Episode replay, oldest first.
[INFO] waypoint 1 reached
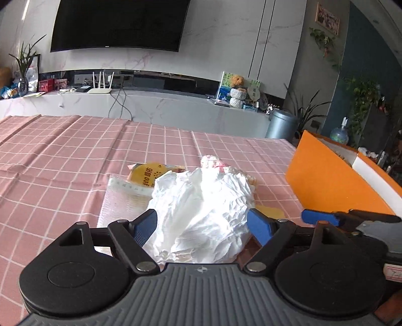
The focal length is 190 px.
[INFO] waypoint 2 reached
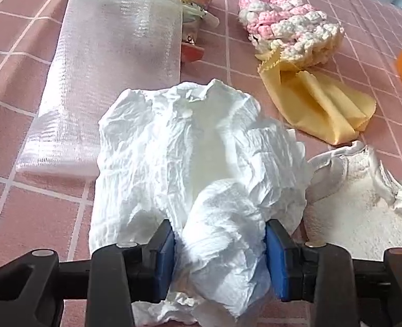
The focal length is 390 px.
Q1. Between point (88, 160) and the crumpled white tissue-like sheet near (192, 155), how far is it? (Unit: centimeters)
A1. Approximately 6.9cm.

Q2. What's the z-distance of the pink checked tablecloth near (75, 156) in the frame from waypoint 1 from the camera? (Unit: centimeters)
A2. The pink checked tablecloth near (75, 156) in the frame from waypoint 1 sits about 30.3cm away.

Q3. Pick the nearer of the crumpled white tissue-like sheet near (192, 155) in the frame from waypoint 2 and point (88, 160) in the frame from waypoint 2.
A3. The crumpled white tissue-like sheet near (192, 155) in the frame from waypoint 2, I think.

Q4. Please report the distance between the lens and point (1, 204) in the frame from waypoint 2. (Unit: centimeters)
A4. 16.3cm or so.

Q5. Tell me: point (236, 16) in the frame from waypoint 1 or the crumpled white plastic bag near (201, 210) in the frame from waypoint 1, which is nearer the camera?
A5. Pretty sure it's the crumpled white plastic bag near (201, 210) in the frame from waypoint 1.

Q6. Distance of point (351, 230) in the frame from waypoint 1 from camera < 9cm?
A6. no

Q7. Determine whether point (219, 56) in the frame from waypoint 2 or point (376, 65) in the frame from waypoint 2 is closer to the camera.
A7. Looks like point (219, 56) in the frame from waypoint 2.

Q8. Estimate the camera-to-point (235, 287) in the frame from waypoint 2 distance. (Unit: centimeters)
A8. Around 12.2cm.

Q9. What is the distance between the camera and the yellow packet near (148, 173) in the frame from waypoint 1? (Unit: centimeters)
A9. The yellow packet near (148, 173) in the frame from waypoint 1 sits about 24.1cm away.

